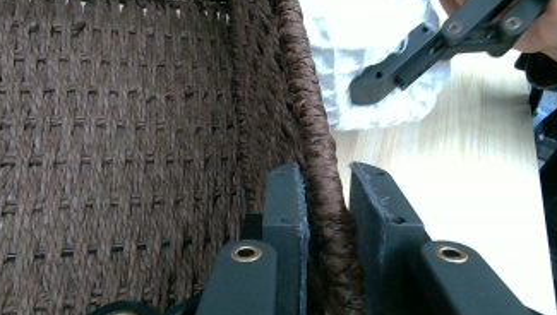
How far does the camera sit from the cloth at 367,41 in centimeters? 15.6
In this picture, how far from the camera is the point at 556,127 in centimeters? 128.2
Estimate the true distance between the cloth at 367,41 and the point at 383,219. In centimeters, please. 10.3
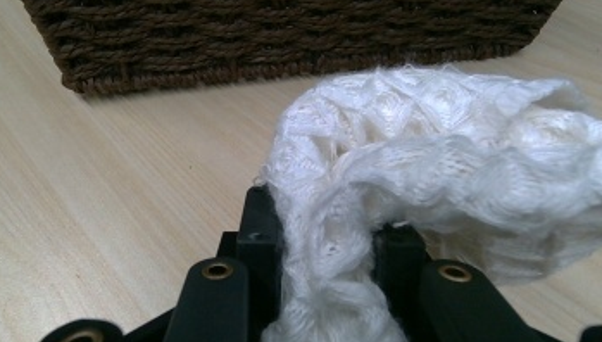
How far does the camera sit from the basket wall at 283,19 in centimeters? 18.4
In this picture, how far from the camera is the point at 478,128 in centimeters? 8.9
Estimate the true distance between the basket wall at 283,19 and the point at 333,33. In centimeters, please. 2.7
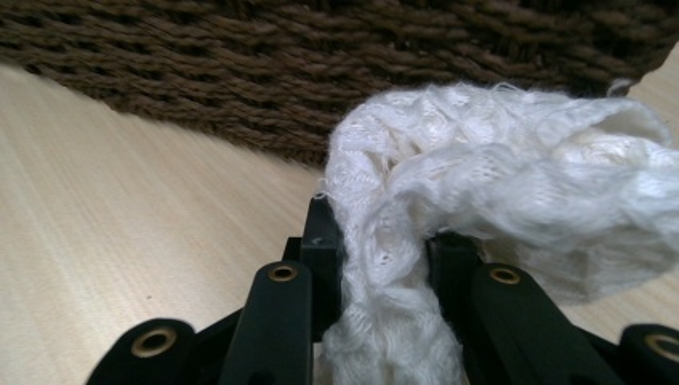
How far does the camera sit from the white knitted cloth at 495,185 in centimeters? 6.8
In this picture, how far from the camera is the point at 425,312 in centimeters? 7.4
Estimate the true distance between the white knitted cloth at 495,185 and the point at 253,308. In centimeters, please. 5.1
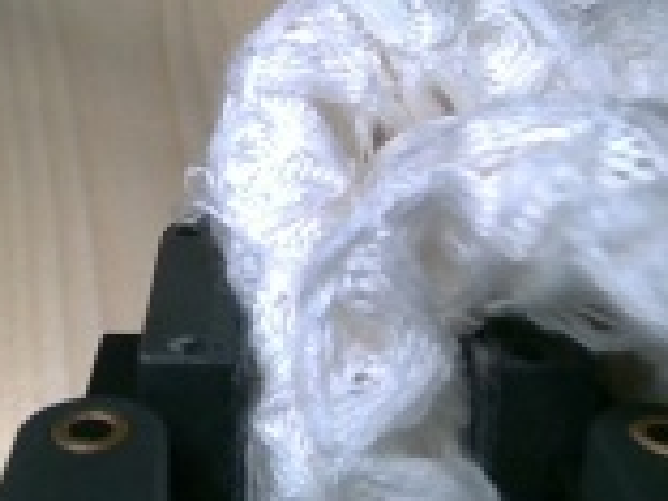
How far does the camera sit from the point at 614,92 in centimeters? 8.1
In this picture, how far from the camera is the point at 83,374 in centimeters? 13.9
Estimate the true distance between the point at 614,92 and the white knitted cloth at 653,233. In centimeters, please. 1.5
